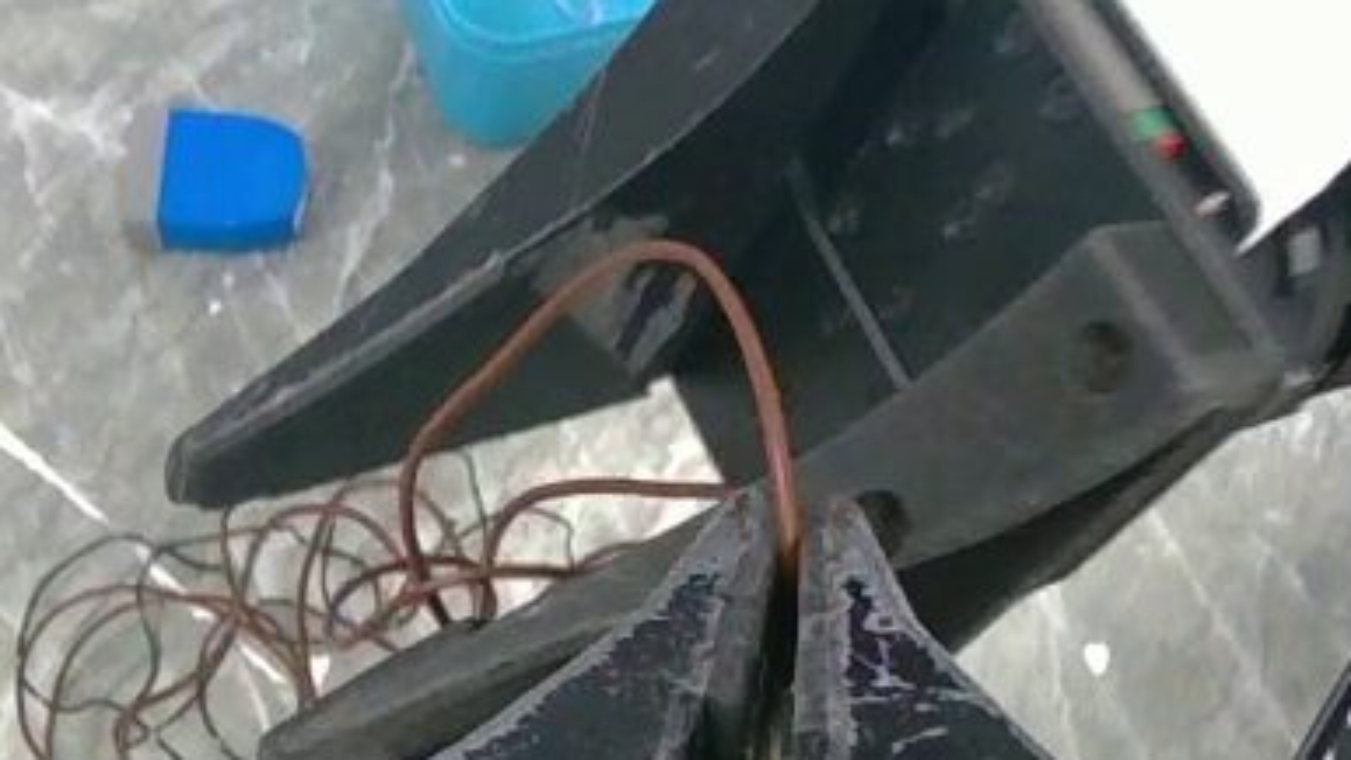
If the robot kept only the left half of the image, would the part of the teal tray at (428, 22) still be visible? Yes.
Should a planner that only sees the right half of the picture be able to grasp the small blue block at (232, 176)? No.
